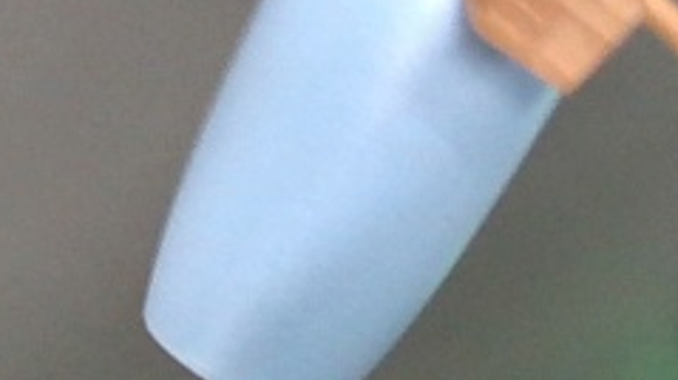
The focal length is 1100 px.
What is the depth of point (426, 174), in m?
0.243
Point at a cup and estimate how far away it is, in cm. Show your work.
Location: (367, 131)
Opposite edges: (210, 113), (456, 261)
Apparent size = √((456 − 210)² + (261 − 113)²) = 287 px
True size ≈ 6.8 cm
Depth = focal length × true size / apparent size = 1100 × 6.8 / 287 = 26.1 cm
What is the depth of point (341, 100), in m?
0.243
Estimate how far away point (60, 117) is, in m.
0.630
